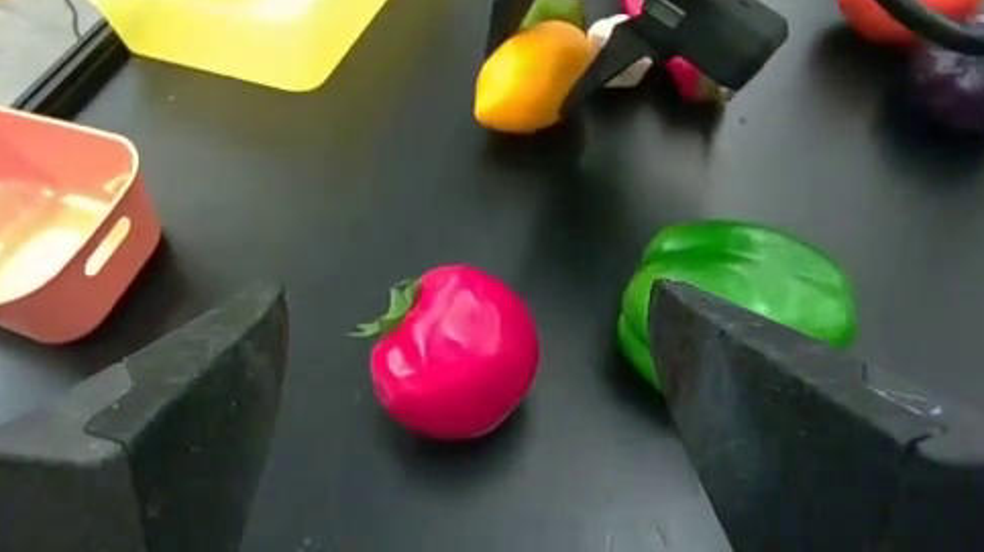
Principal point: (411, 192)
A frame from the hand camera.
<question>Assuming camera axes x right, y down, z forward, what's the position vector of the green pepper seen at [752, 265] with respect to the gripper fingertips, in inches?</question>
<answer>4.7, 0.4, 5.5</answer>
